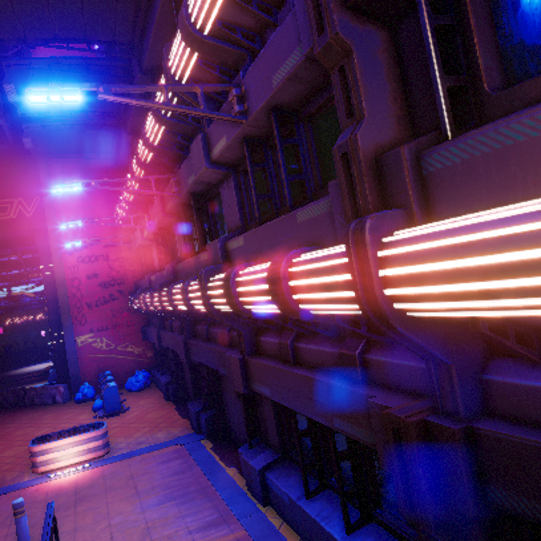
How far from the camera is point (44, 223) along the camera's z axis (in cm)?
2208

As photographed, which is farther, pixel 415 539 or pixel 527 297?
pixel 415 539

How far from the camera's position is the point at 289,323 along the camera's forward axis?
22.1 feet

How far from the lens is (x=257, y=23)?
264 inches

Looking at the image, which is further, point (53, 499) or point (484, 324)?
point (53, 499)

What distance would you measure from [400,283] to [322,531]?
5.00 meters

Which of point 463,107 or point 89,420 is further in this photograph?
point 89,420

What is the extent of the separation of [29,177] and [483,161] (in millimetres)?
24488

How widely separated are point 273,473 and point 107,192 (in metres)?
18.2

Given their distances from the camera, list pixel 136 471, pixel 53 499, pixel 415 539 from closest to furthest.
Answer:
pixel 415 539
pixel 53 499
pixel 136 471

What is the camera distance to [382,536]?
20.0 ft

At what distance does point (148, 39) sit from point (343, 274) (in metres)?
11.2

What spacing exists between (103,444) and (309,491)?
7.69 meters

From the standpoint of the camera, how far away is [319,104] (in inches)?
237

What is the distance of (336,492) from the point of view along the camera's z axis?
7.23 meters

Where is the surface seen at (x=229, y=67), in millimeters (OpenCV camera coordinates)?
(-814, -3815, 7867)

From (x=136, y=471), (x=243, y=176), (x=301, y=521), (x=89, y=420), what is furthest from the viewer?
(x=89, y=420)

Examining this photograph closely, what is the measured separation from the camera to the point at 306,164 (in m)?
6.49

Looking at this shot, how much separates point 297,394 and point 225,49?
5883mm

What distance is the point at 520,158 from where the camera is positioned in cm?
326

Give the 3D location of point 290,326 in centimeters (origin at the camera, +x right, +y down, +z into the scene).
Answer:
(26, 87, 675)

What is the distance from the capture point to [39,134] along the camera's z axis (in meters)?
18.1

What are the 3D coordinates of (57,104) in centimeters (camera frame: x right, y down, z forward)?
(-850, -662, 1586)
